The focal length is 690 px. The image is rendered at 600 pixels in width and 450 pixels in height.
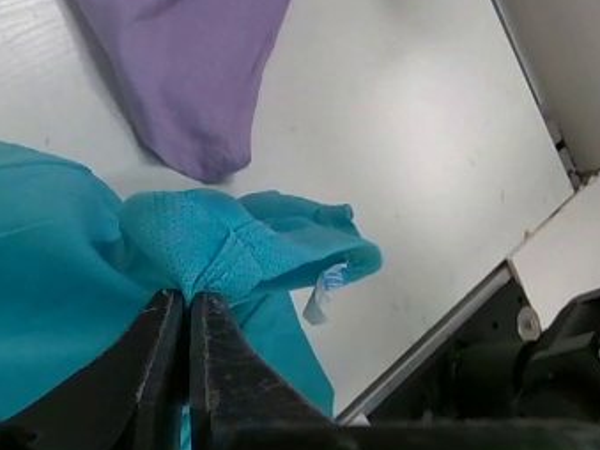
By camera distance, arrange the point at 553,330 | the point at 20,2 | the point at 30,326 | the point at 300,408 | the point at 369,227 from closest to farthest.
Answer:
the point at 300,408 < the point at 30,326 < the point at 20,2 < the point at 553,330 < the point at 369,227

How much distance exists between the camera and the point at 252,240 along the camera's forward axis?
161mm

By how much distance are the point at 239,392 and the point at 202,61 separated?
1.187 feet

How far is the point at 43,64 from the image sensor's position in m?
0.370

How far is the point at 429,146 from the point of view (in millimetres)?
560

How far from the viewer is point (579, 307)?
45.0cm

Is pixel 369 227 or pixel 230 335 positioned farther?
pixel 369 227

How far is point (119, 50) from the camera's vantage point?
376 millimetres

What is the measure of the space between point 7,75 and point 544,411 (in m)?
0.368

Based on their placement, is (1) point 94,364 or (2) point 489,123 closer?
(1) point 94,364

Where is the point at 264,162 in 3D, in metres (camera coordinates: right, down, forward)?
(-0.024, -0.041, 0.456)

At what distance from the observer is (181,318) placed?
0.430 feet

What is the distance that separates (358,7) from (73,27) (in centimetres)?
23.5

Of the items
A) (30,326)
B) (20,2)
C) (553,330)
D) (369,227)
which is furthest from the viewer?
(369,227)

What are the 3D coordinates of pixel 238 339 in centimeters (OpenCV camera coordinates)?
(-1.0, 1.8, 11.2)

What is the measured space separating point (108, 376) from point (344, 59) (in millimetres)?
451

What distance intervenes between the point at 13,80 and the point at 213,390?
32.0cm

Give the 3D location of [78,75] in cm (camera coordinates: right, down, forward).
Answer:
(-12.6, -8.5, 38.2)

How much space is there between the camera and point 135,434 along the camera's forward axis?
0.243ft

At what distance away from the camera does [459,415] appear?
51.2 cm

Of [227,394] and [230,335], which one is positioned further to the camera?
[230,335]

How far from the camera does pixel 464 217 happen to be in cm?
57.4
